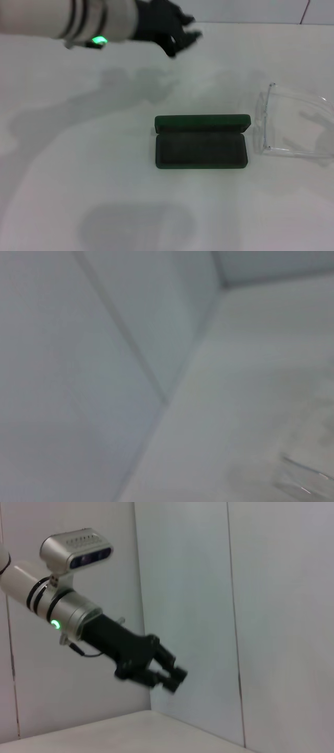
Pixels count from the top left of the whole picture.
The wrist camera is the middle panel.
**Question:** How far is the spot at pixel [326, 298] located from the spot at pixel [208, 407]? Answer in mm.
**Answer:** 335 mm

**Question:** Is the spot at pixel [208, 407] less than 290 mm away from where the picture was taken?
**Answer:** no

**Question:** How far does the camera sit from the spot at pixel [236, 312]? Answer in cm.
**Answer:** 71.5 cm

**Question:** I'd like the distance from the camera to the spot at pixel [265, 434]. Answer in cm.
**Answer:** 45.5 cm

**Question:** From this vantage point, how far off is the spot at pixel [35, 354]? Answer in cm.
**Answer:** 33.3 cm

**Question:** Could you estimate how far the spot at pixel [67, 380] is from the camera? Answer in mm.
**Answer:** 369 mm

